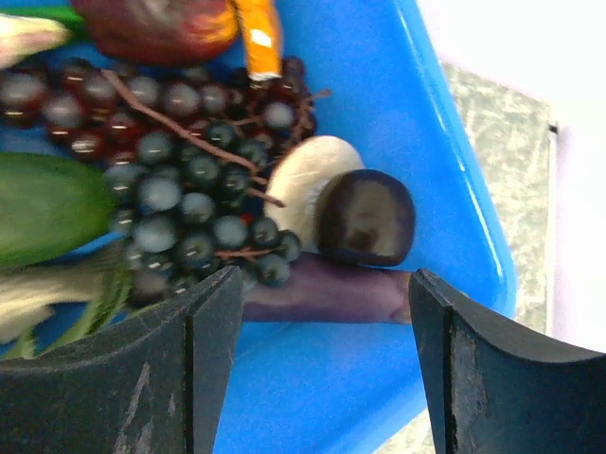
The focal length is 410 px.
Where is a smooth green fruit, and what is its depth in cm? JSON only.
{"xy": [22, 205], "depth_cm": 19.0}
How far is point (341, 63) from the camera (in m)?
0.260
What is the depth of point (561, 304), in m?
0.478
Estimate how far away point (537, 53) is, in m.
0.386
